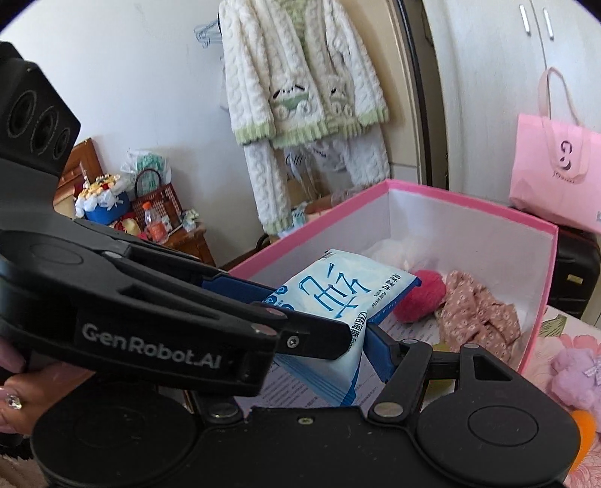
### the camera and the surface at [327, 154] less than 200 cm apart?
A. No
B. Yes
B

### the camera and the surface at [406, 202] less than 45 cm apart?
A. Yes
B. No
A

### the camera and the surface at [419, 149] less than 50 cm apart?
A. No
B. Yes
A

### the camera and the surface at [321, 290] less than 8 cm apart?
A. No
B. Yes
A

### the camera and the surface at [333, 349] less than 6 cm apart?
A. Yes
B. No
B

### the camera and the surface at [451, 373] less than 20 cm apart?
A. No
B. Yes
B

